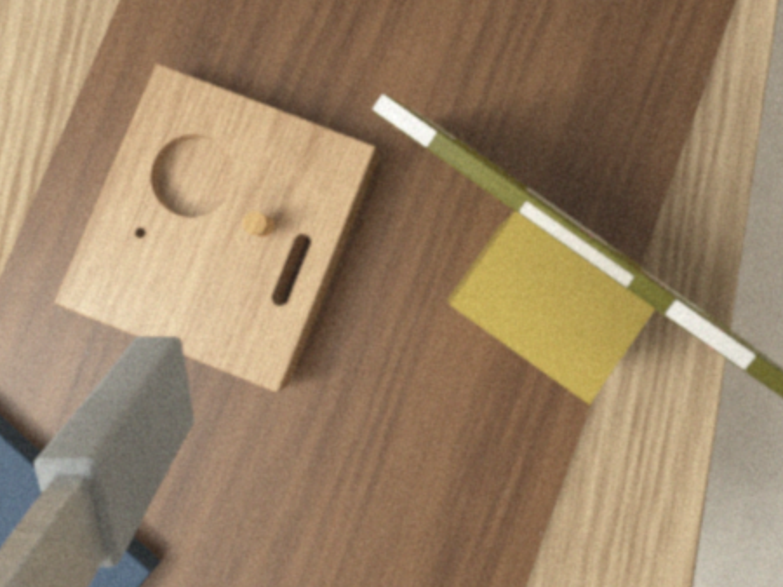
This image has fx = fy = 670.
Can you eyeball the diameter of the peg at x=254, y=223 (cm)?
Approx. 1 cm
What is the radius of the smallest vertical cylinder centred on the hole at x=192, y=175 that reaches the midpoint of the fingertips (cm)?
Approx. 12 cm
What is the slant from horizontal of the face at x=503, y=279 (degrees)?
Approx. 0°
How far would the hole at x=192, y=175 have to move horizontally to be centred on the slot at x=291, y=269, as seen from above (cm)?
Approx. 5 cm
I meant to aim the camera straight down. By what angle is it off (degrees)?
Approx. 4°
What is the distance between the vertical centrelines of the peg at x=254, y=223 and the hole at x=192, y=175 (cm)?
Approx. 3 cm
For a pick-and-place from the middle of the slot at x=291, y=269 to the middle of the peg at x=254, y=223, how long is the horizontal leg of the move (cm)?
Approx. 2 cm
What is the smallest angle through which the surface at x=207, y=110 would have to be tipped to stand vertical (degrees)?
Approx. 90°
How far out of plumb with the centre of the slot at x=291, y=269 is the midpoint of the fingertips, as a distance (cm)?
Approx. 7 cm
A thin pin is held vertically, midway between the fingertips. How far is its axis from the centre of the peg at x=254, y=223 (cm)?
Approx. 9 cm
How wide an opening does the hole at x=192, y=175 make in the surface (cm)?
Approx. 3 cm
